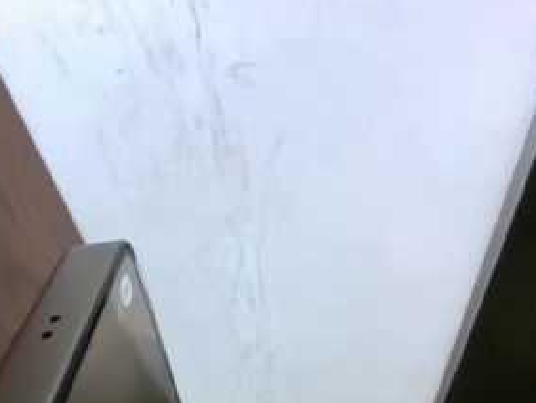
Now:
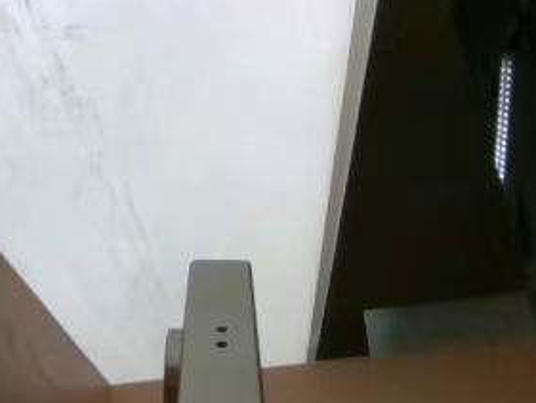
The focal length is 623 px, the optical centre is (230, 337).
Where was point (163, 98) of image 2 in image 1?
[317, 153]
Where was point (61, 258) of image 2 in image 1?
[175, 318]
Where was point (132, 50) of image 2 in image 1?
[295, 98]
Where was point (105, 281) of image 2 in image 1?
[215, 349]
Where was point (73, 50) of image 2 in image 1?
[234, 92]
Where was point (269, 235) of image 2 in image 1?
[400, 320]
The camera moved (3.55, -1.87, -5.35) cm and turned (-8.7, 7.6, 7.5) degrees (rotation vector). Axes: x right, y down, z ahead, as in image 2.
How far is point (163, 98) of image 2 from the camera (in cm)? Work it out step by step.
Same point in image 1: (317, 153)
Lens distortion: small
With the camera's turn undone = (317, 153) rotated by (8.7, -7.6, -7.5) degrees = (204, 41)
Shift in y = 41 - 98 = -57 px
Pixels from centre = 41 - 337 = -296 px
Depth = (focal length · move down - pixels from centre · move ahead) / shift = (623 · (-1.87) - (-296) · (-5.35)) / (-57) = (-1165.01 - 1583.6) / (-57) = -2748.61 / (-57) = 48.2 cm
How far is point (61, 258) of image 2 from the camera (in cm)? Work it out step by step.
Same point in image 1: (175, 318)
Lens distortion: small
With the camera's turn undone = (175, 318) rotated by (8.7, -7.6, -7.5) degrees = (80, 234)
Shift in y = 234 - 258 = -24 px
Pixels from centre = 234 - 337 = -103 px
Depth = (focal length · move down - pixels from centre · move ahead) / shift = (623 · (-1.87) - (-103) · (-5.35)) / (-24) = (-1165.01 - 551.05) / (-24) = -1716.06 / (-24) = 71.5 cm
